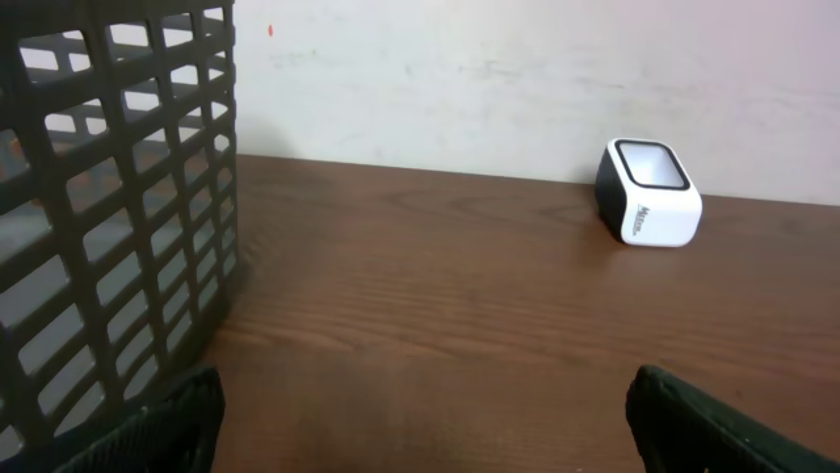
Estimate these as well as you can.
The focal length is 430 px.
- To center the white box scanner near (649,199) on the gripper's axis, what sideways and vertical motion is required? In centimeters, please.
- right 24.3 cm, down 9.2 cm
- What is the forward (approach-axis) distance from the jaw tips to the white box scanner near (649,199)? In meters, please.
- 0.359 m
